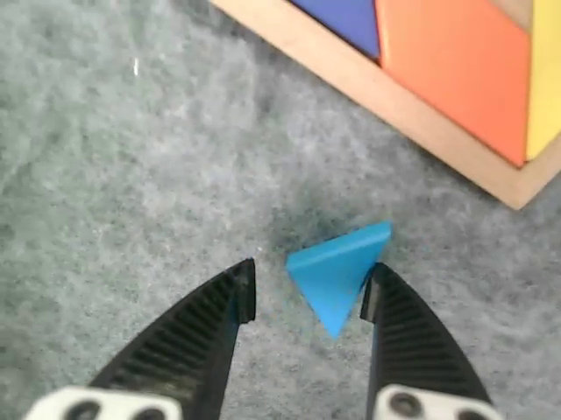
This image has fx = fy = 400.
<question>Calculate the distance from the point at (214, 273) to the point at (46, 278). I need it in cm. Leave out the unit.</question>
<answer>5.9</answer>
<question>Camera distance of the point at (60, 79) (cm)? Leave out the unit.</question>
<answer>11.2</answer>
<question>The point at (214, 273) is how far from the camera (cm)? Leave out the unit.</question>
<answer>13.6</answer>
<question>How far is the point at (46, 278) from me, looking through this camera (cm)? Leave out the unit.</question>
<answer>14.0</answer>
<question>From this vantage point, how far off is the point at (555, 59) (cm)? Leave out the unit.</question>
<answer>9.9</answer>
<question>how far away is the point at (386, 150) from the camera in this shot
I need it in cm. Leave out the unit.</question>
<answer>11.6</answer>
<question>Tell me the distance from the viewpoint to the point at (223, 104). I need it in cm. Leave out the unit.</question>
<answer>11.2</answer>
